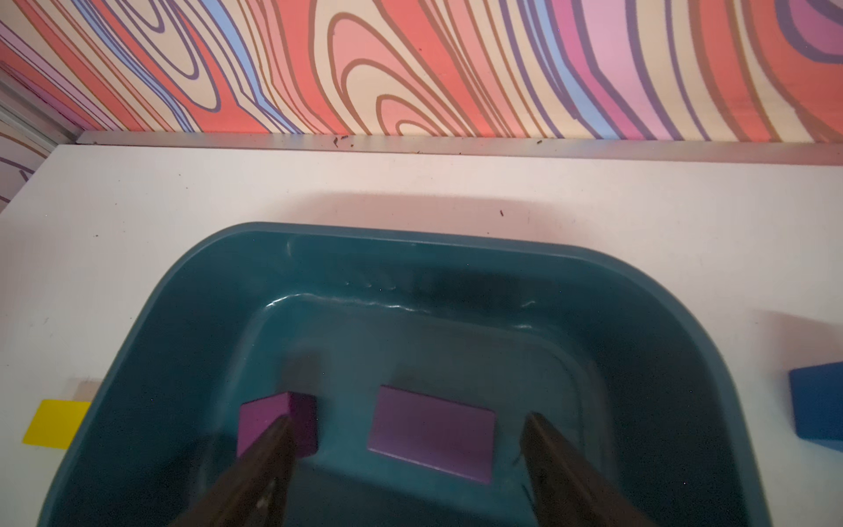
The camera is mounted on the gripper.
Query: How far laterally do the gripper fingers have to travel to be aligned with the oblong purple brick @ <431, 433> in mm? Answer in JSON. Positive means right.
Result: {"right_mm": 11}
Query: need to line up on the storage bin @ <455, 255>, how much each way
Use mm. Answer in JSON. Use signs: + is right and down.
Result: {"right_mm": 21, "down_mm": -29}
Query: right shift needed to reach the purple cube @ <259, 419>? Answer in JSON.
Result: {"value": false}
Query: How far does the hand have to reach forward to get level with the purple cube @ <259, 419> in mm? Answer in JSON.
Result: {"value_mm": 39}
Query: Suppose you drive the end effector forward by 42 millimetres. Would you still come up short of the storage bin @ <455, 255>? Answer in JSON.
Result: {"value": true}
